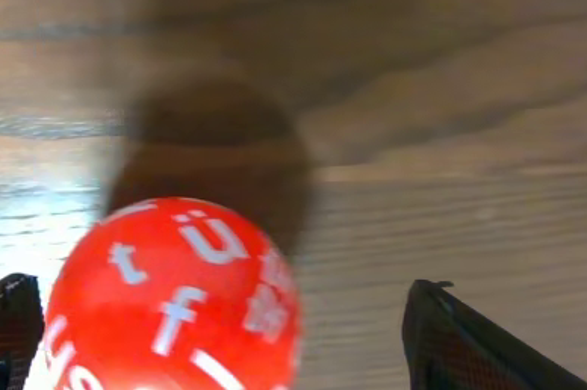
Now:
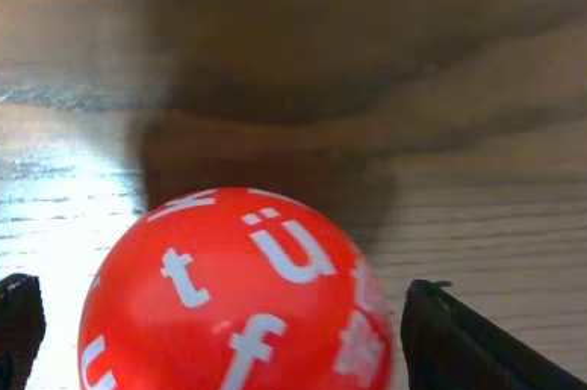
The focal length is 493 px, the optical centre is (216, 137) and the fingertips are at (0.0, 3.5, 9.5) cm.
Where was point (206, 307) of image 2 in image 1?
[144, 284]
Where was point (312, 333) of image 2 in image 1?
[226, 300]
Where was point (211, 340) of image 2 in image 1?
[146, 308]
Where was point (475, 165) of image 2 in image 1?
[378, 175]
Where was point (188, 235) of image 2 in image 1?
[131, 231]
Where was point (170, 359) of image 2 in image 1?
[115, 324]
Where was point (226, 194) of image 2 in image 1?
[164, 201]
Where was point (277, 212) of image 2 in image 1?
[203, 213]
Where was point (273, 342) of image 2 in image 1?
[195, 307]
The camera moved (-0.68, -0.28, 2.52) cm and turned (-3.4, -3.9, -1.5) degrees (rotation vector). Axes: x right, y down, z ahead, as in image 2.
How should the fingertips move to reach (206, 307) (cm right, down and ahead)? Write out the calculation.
In image 1: (144, 284)
Lens distortion: small
With the camera's turn undone = (144, 284) rotated by (3.4, 3.9, 1.5) degrees = (175, 250)
Parallax in y = 250 - 307 = -57 px
Pixels from centre = 250 - 137 = 113 px
Depth = (focal length * move down - pixels from centre * move ahead) / parallax = (493 * (-0.28) - 113 * 2.52) / (-57) = (-138.04 - 284.76) / (-57) = -422.8 / (-57) = 7.4 cm
Right of the camera = (x - centre x) * depth / focal length = (206 - 216) * 7.4 / 493 = -0.2 cm
Down from the camera = (y - centre y) * depth / focal length = (307 - 137) * 7.4 / 493 = 2.6 cm
From the fingertips = (right, down, depth) - fingertips = (-0.2, 2.6, 7.4) - (0.0, 3.5, 9.5) = (-0.2, -0.9, -2.1) cm
If I closed now, would that point be between the fingertips? maybe
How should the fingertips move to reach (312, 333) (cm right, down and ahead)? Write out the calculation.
In image 1: (226, 300)
Lens distortion: small
With the camera's turn undone = (226, 300) rotated by (3.4, 3.9, 1.5) degrees = (255, 269)
Parallax in y = 269 - 333 = -64 px
Pixels from centre = 269 - 137 = 132 px
Depth = (focal length * move down - pixels from centre * move ahead) / parallax = (493 * (-0.28) - 132 * 2.52) / (-64) = (-138.04 - 332.64) / (-64) = -470.68 / (-64) = 7.4 cm
Right of the camera = (x - centre x) * depth / focal length = (312 - 216) * 7.4 / 493 = 1.4 cm
Down from the camera = (y - centre y) * depth / focal length = (333 - 137) * 7.4 / 493 = 2.9 cm
From the fingertips = (right, down, depth) - fingertips = (1.4, 2.9, 7.4) - (0.0, 3.5, 9.5) = (1.4, -0.6, -2.1) cm
If I closed now, would that point be between the fingertips? maybe
